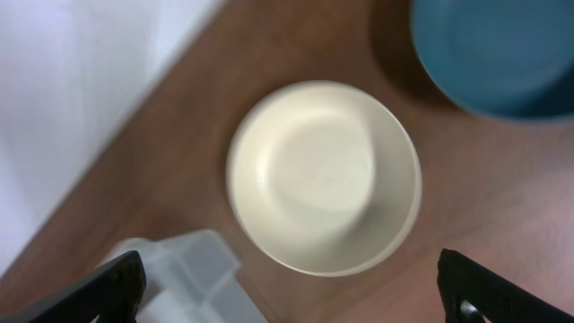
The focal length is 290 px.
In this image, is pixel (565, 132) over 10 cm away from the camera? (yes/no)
yes

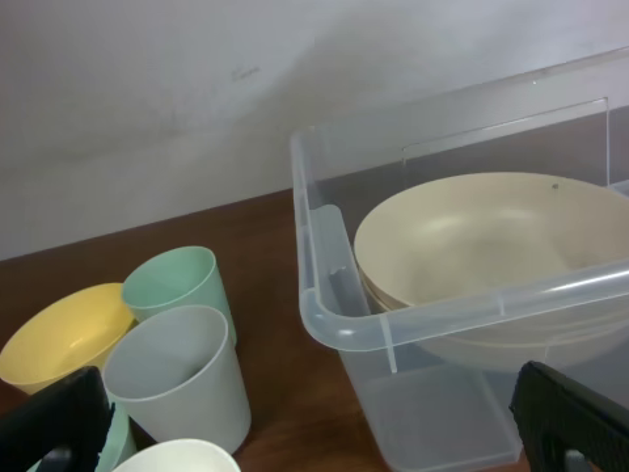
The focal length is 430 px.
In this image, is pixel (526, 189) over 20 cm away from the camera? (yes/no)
yes

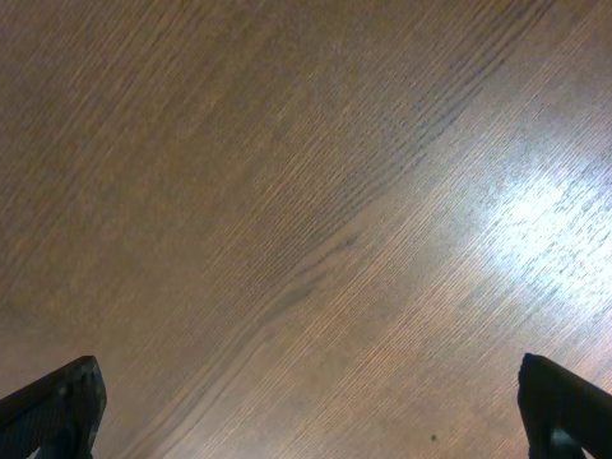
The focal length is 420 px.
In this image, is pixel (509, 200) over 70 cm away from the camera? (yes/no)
no

